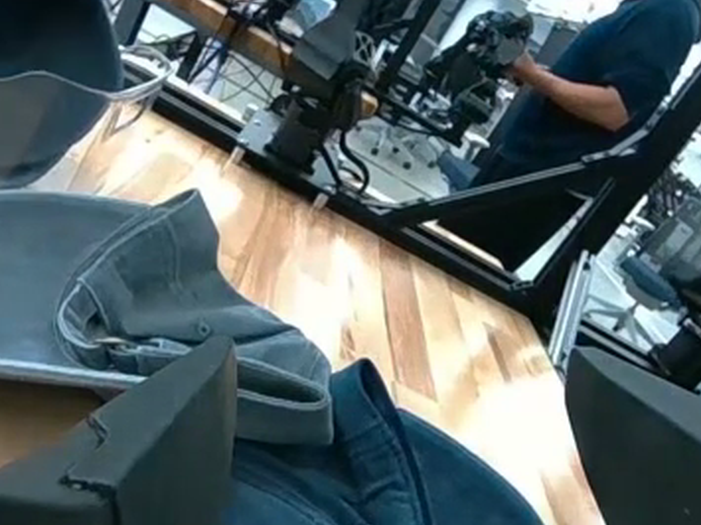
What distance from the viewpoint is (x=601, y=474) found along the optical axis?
9.3cm

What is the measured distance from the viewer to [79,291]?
33.4 centimetres

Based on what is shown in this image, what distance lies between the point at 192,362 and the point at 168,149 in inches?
23.91

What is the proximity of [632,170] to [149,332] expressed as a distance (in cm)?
62.3

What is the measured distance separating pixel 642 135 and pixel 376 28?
1.098 feet

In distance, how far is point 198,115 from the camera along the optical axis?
0.764m

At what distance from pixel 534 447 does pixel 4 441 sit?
40.3cm

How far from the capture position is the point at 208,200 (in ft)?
1.978

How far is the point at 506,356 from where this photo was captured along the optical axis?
66.6 centimetres

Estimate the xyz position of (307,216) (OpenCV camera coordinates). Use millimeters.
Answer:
(-47, -50, 702)

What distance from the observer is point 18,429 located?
28.7 cm

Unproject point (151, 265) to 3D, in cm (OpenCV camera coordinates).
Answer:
(-11.3, 0.2, 36.7)

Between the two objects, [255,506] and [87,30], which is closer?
[255,506]

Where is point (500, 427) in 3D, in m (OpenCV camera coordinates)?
(0.125, 0.137, 0.526)

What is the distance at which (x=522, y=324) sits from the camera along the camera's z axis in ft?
2.564

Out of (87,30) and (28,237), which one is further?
(87,30)

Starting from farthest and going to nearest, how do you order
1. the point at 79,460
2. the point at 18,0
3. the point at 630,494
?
the point at 18,0, the point at 630,494, the point at 79,460

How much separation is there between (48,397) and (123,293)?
69 millimetres

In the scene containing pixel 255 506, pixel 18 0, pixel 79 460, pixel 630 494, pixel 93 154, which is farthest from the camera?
pixel 93 154

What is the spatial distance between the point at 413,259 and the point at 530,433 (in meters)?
0.281

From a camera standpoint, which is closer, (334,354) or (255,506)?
(255,506)

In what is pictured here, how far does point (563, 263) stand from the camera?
80.8 cm

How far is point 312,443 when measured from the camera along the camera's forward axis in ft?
1.047
